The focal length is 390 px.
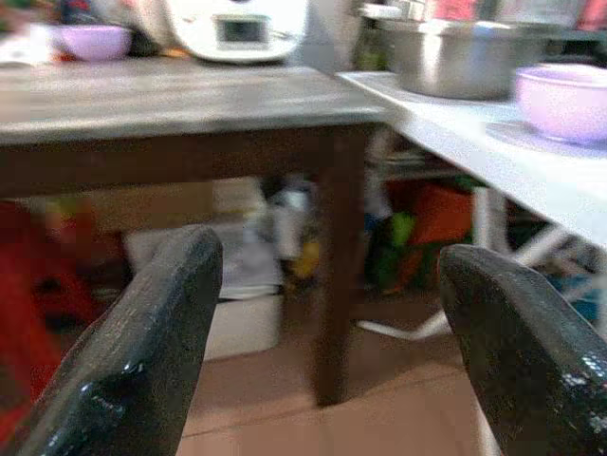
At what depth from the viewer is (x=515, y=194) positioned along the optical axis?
15.32 inches

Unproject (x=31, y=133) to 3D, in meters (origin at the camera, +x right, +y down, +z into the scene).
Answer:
(-0.307, -0.105, 0.427)

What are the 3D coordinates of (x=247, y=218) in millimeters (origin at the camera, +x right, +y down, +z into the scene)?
(-170, -26, 1093)

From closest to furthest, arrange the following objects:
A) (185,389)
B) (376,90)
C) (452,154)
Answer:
(185,389) < (452,154) < (376,90)

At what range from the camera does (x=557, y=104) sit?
1.282ft

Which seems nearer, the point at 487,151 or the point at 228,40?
the point at 487,151

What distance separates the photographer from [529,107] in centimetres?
41.7

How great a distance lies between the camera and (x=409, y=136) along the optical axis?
0.570m

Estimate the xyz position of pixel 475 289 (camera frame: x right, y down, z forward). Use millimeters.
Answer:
(36, 13, 83)

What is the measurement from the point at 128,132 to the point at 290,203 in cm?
68.6

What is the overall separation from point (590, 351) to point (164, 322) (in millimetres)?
68

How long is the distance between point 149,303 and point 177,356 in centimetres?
1.1

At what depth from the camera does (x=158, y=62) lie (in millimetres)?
832

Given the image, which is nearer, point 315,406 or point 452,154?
point 452,154

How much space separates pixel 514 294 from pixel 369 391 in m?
0.986

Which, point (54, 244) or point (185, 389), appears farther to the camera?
point (54, 244)

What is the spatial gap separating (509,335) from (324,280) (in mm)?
658

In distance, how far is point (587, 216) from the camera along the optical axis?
1.048 feet

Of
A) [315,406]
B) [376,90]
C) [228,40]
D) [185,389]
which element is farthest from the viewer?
[315,406]

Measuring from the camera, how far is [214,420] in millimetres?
892

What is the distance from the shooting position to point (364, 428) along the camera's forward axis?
34.90 inches

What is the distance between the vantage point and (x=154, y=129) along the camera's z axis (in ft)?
1.505

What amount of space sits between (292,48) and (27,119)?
53.3 centimetres
